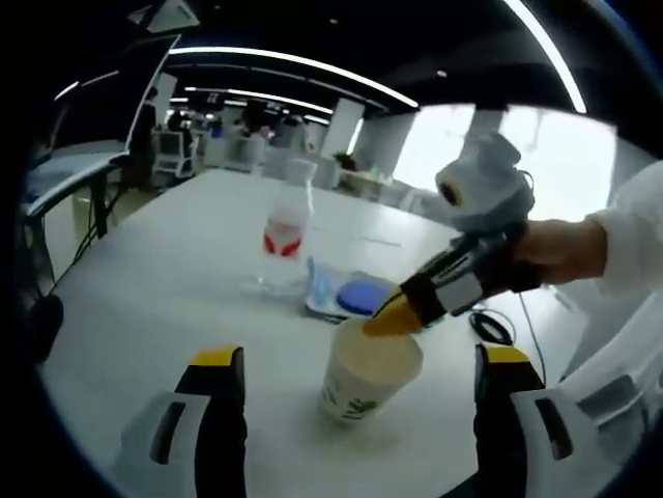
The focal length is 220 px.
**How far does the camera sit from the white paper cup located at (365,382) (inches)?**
4.9

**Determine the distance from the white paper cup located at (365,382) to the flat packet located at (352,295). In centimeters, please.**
20.5

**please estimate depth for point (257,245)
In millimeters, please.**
390

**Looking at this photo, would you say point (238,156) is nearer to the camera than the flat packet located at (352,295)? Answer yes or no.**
no

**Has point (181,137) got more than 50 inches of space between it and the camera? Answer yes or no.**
yes

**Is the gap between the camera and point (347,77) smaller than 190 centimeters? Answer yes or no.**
no

